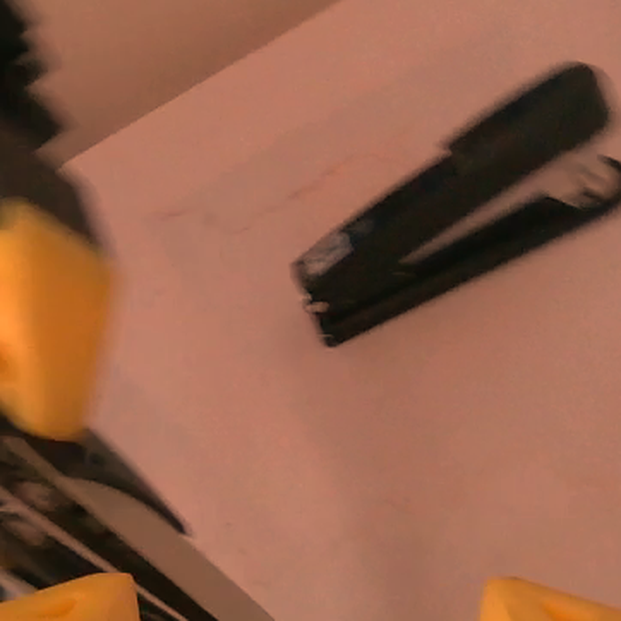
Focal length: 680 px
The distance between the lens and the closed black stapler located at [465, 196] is 27 centimeters.
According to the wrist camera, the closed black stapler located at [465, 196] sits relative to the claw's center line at 1 centimeter up.
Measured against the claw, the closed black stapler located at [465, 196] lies right.
